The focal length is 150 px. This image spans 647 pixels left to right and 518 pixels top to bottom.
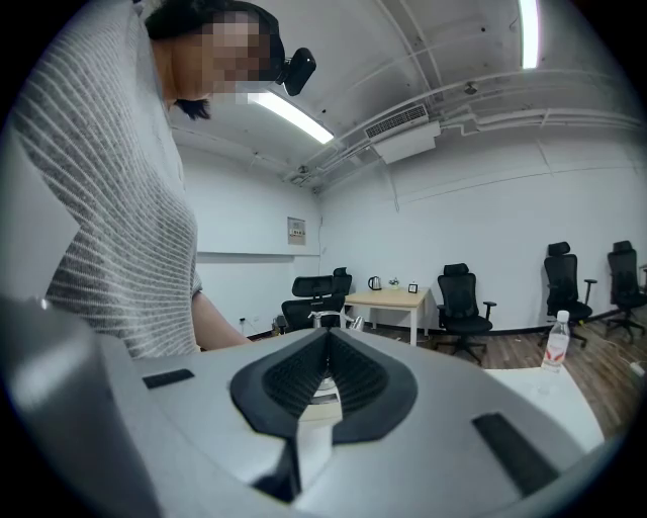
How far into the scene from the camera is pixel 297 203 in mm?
3226

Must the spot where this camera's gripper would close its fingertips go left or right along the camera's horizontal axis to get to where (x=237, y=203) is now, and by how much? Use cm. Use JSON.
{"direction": "left", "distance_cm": 147.0}

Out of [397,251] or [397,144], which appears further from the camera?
[397,251]

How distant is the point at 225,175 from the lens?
209.7 centimetres

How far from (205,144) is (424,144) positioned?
333.0cm

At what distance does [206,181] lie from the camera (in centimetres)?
187.1

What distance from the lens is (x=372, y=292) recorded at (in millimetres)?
2249

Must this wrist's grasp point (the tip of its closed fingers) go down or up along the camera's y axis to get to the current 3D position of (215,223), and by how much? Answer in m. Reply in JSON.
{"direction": "up", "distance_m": 0.546}

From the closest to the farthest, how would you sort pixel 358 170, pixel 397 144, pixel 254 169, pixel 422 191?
pixel 397 144
pixel 422 191
pixel 254 169
pixel 358 170

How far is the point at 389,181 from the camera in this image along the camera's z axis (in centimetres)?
246.6

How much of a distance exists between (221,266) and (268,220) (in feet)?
3.80

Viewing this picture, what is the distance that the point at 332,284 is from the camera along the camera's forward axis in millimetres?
1239

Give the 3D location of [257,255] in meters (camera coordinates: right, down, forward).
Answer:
(-1.202, -0.002, 2.526)

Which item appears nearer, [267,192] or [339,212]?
[267,192]

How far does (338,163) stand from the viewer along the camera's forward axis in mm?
2684

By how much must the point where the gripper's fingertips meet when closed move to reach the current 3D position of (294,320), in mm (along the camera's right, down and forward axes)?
(-241, 457, 1028)

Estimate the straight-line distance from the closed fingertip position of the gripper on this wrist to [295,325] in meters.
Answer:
1.18

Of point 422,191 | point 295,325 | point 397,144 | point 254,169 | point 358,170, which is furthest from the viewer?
point 358,170

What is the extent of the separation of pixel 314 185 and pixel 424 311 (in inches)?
136.52

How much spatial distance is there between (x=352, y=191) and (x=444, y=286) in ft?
7.97

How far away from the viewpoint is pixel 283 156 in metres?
2.50

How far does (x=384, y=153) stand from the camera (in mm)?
2066

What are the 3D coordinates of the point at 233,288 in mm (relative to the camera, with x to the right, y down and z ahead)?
(-1473, 527, 2167)

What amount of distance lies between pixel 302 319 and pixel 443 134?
10.855 ft

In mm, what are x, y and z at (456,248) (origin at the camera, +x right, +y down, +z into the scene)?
(1847, -102, 1773)

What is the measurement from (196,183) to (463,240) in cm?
396.9

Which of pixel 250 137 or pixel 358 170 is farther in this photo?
pixel 358 170
